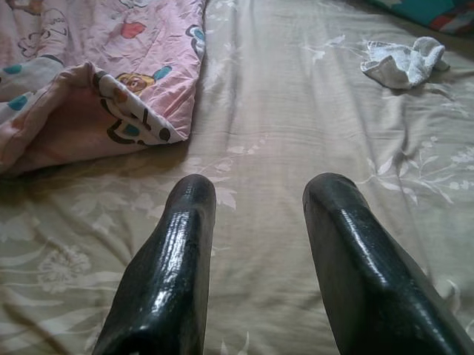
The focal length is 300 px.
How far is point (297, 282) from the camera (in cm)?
34.2
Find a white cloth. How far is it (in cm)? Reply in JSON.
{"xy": [397, 66], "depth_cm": 57.6}
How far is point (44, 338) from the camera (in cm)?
30.5
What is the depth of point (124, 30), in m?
0.65
